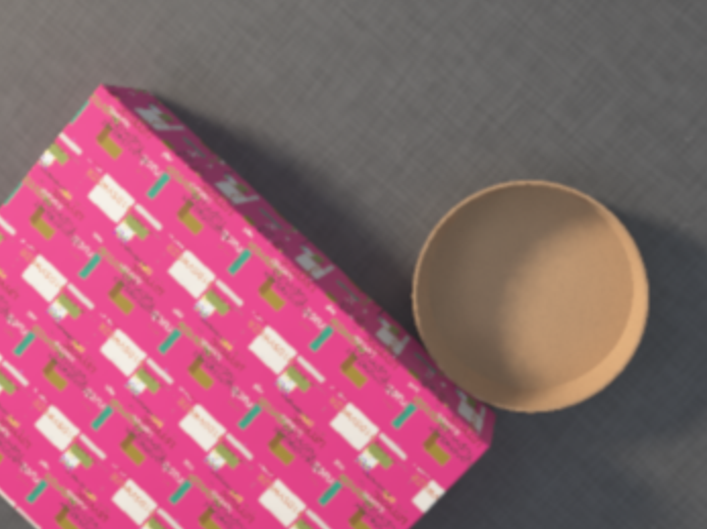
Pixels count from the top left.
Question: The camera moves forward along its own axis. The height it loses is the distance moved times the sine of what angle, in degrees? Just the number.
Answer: 75

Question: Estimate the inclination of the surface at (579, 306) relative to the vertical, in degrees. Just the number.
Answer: 90

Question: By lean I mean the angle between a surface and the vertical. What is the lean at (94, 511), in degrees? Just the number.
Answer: 90

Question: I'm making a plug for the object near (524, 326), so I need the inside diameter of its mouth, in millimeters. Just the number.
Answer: 110

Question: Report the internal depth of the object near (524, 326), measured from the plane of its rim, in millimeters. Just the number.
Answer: 25

